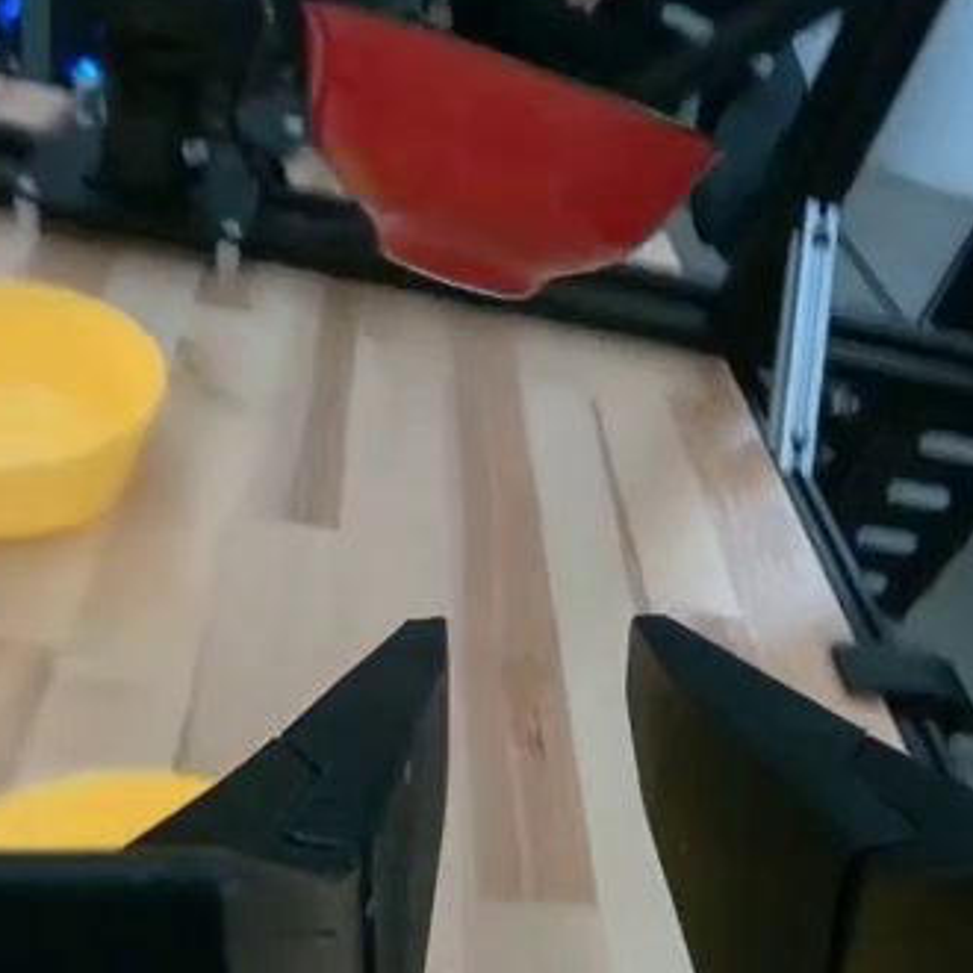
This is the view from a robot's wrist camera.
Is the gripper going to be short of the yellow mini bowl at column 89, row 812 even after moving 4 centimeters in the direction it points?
Yes
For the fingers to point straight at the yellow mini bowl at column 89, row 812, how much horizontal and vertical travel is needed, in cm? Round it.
Slide 10 centimeters left and 10 centimeters down.
